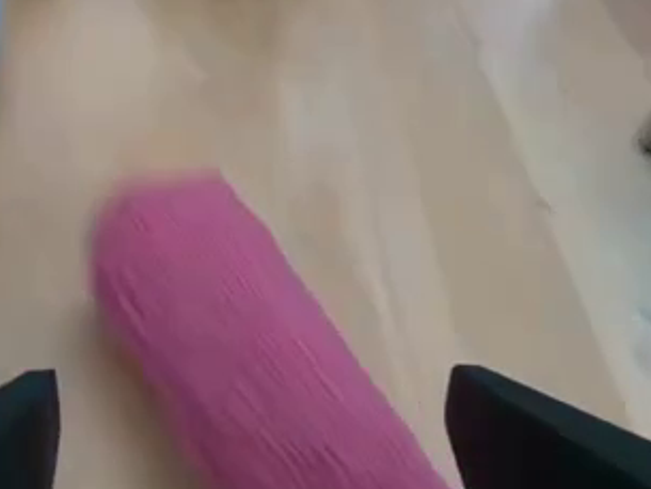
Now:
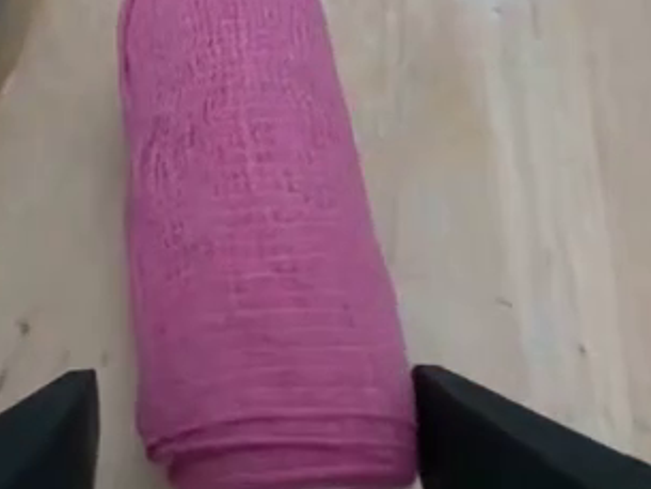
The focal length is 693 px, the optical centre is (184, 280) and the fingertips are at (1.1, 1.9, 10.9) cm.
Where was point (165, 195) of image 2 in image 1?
[173, 390]
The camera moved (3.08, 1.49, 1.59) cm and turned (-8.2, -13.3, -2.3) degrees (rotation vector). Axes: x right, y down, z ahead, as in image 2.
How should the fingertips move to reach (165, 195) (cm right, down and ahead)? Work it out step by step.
Same point in image 1: (173, 390)
Lens distortion: small
Corrected for the turn = (173, 390) rotated by (8.2, 13.3, 2.3) degrees = (333, 294)
Disparity in x = 333 - 165 = 168 px
Pixels from centre = 333 - 184 = 149 px
Depth = (focal length · move right - pixels from centre · move ahead) / disparity = (693 · 3.08 - 149 · 1.59) / 168 = (2134.44 - 236.91) / 168 = 1897.53 / 168 = 11.3 cm
Right of the camera = (x - centre x) · depth / focal length = (165 - 184) · 11.3 / 693 = -0.3 cm
Down from the camera = (y - centre y) · depth / focal length = (195 - 280) · 11.3 / 693 = -1.4 cm
From the fingertips = (right, down, depth) - fingertips = (-0.3, -1.4, 11.3) - (1.1, 1.9, 10.9) = (-1.4, -3.3, 0.4) cm
Is that point where the fingertips would close? no
